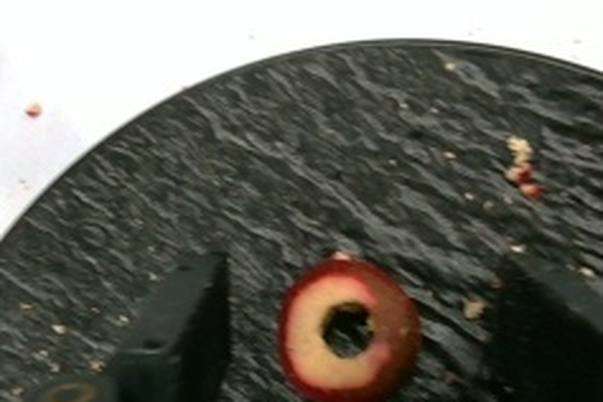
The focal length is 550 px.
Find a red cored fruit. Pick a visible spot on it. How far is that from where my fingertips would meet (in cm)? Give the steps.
Where the fingertips would meet: pixel (357, 273), depth ~ 11.2 cm
Red cored fruit: pixel (344, 286), depth ~ 10.7 cm
Forward = object depth - fingertip depth = 10.7 - 11.2 = -0.5 cm
Right of the fingertips ~ -0.3 cm
Down from the fingertips ~ 0.2 cm
Distance = sqrt(forward**2 + right**2 + down**2) = sqrt((-0.5)**2 + (-0.3)**2 + 0.2**2) = 0.6 cm
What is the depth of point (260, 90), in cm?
12.6
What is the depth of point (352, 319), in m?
0.108
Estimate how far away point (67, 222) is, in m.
0.130
